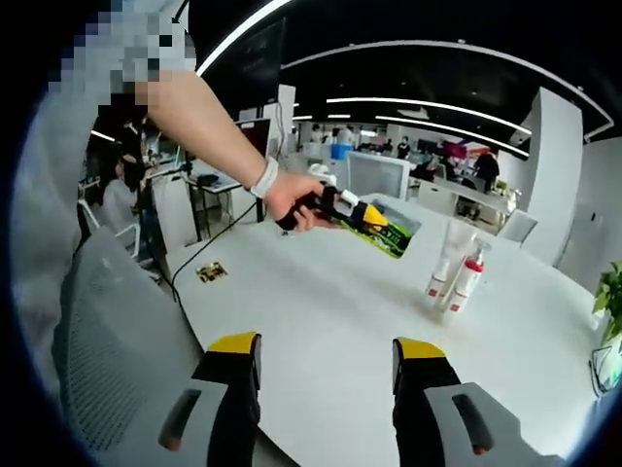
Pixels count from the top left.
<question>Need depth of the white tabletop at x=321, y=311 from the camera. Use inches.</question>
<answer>14.0 inches.</answer>
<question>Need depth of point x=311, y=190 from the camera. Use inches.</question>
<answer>13.7 inches.</answer>
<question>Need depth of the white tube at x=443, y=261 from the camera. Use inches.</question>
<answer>12.8 inches.</answer>
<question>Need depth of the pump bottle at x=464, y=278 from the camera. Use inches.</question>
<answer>11.5 inches.</answer>
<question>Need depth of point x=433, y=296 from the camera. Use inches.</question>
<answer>13.2 inches.</answer>
